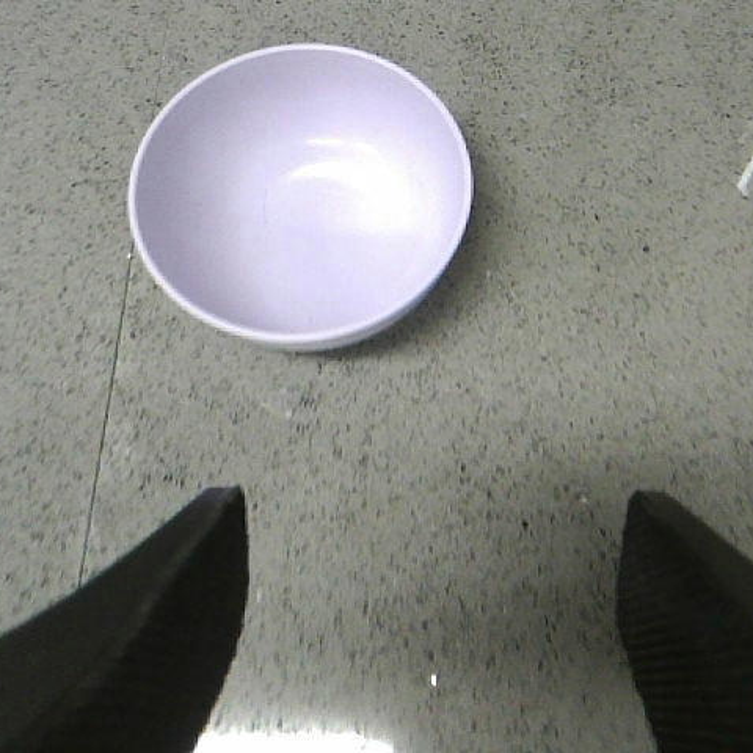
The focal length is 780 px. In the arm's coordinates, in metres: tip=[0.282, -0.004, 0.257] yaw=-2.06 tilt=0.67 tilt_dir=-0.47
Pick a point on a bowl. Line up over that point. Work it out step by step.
Bowl: pixel (300, 196)
Spot straight below the gripper: (435, 578)
Offset right in the picture ≈ -0.064 m
Offset up in the picture ≈ 0.164 m
Picture right, in the arm's axes = (cos(yaw), sin(yaw)) = (cos(-2.06), sin(-2.06)) = (-0.470, -0.883)
Picture up, in the arm's axes = (-sin(yaw), cos(yaw)) = (0.883, -0.470)
Move = offset right * picture right + offset up * picture up = -0.064 * (-0.470, -0.883) + 0.164 * (0.883, -0.470) = (0.175, -0.021) m
Target = tip + move = (0.282, -0.004) + (0.175, -0.021) = (0.457, -0.025) m
Distance to move = sqrt(0.175^2 + (-0.021)^2) = 0.176 m
Already lined up (within 0.02 m)? 0.176 >= 0.02, so no
